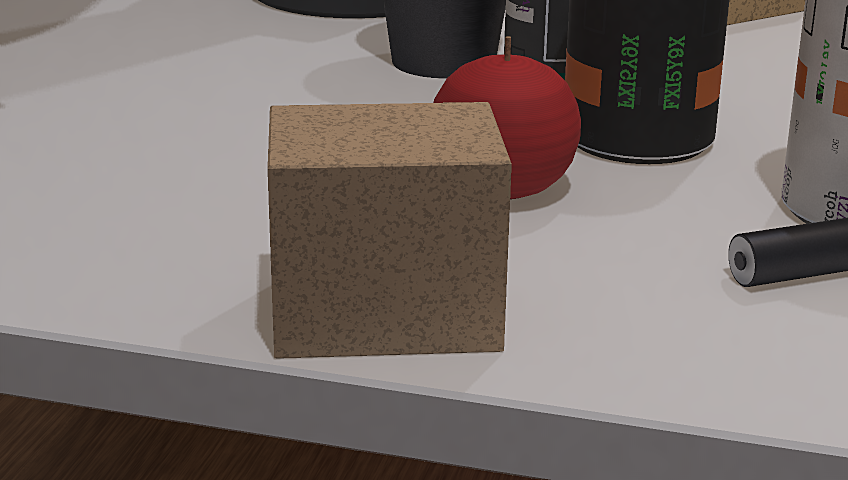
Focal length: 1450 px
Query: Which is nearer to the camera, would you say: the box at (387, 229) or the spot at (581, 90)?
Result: The box at (387, 229).
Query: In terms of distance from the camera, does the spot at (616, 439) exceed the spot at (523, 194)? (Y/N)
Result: N.
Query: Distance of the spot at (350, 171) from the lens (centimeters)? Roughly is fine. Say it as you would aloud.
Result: Forty-eight centimetres.
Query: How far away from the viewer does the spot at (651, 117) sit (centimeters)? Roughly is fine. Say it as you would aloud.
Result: Sixty-seven centimetres.
